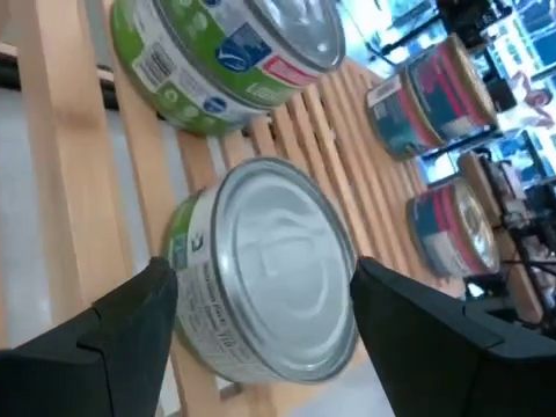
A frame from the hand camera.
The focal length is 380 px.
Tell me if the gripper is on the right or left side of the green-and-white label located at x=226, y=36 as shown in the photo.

right

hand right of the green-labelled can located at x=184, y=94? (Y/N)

Y

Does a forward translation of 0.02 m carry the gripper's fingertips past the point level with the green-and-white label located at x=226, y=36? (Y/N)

N

